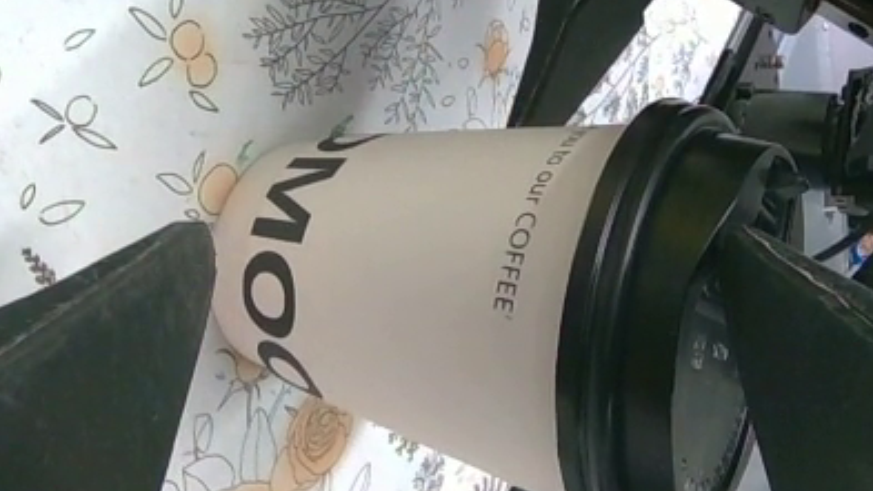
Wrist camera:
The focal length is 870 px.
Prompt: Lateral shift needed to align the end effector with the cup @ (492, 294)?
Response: right 0.005 m

